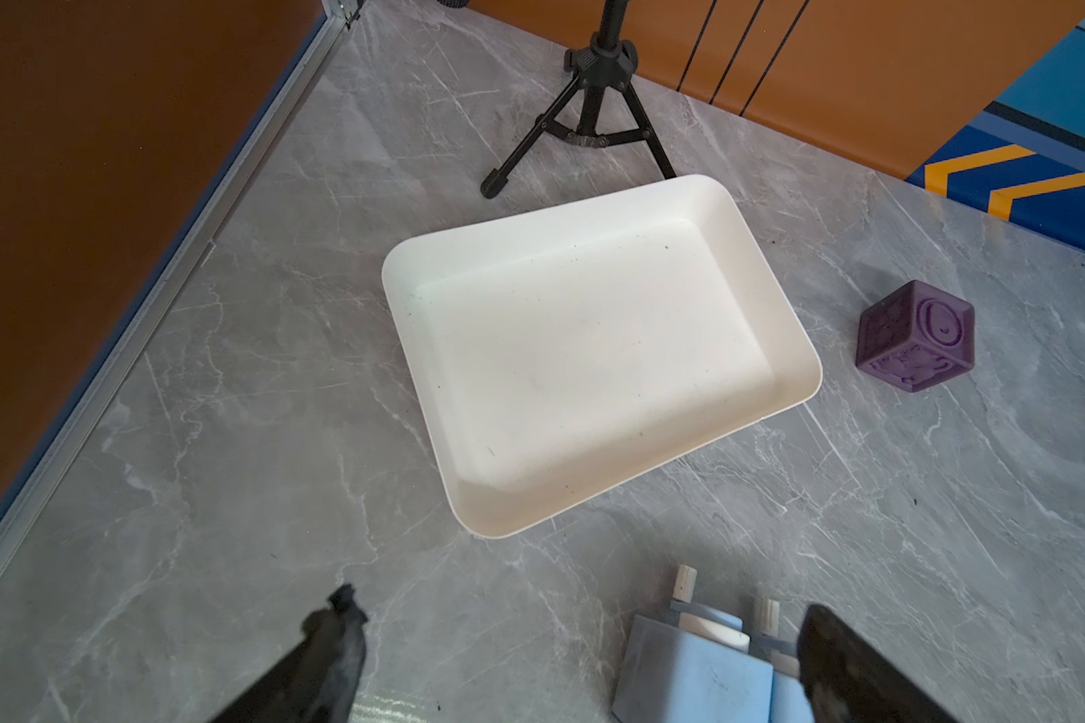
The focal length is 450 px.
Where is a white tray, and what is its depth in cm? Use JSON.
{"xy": [601, 334], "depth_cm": 34.3}
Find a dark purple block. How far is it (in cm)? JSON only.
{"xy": [917, 328], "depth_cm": 34.2}
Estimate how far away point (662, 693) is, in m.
0.21
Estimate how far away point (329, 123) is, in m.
0.36
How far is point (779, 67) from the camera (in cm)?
44.9
